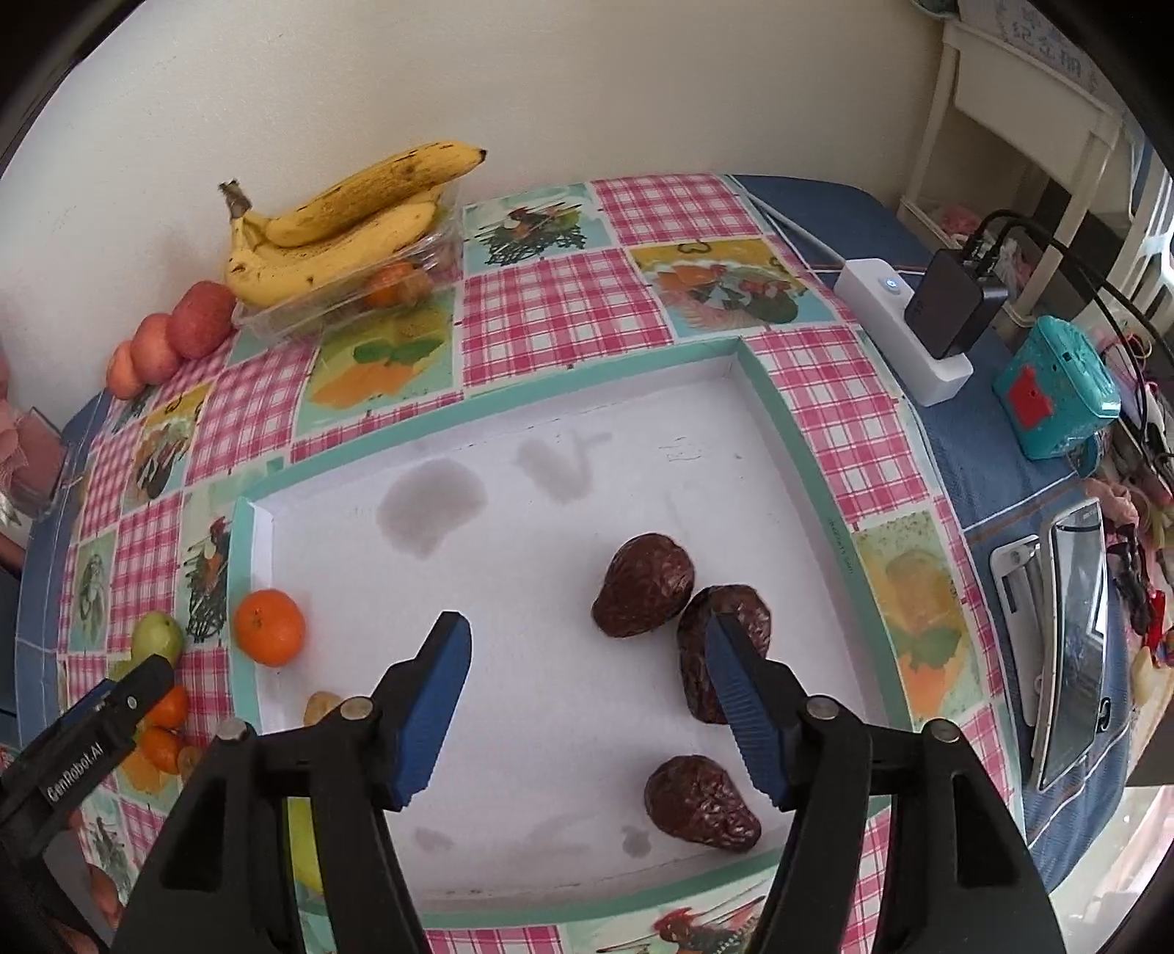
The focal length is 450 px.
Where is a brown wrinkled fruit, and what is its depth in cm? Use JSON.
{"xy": [646, 588], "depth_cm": 16.4}
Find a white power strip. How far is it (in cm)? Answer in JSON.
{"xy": [878, 296], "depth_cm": 23.2}
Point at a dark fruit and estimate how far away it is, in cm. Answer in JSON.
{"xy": [690, 796], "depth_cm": 13.2}
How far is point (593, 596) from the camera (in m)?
0.193
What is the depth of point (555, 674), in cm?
18.2
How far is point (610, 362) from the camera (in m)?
0.208
